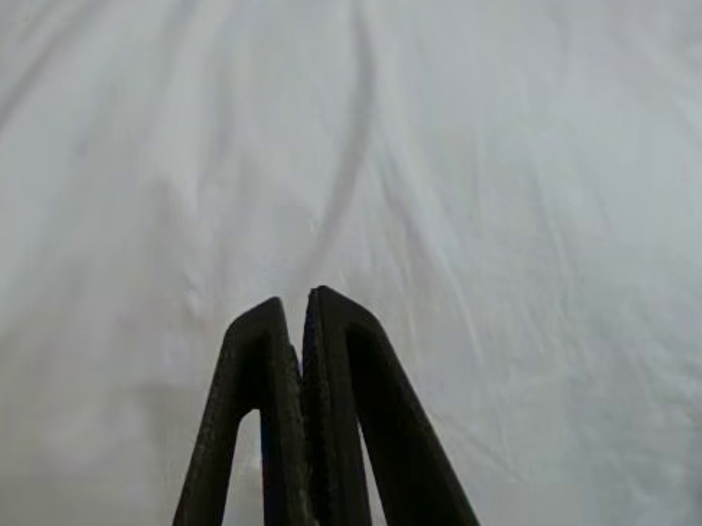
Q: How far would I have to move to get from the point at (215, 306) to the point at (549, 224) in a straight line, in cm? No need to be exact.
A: Around 17 centimeters.
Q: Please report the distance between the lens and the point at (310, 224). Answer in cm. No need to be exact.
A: It's roughly 45 centimeters from the lens.
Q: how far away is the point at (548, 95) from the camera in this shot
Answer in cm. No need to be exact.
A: 49 centimeters or so.
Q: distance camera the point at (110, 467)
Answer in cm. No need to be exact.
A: The camera is 46 centimeters from the point at (110, 467).
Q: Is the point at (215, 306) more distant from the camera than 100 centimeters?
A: Nope.
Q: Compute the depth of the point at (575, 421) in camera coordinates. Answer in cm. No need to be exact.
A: Its depth is about 51 centimeters.
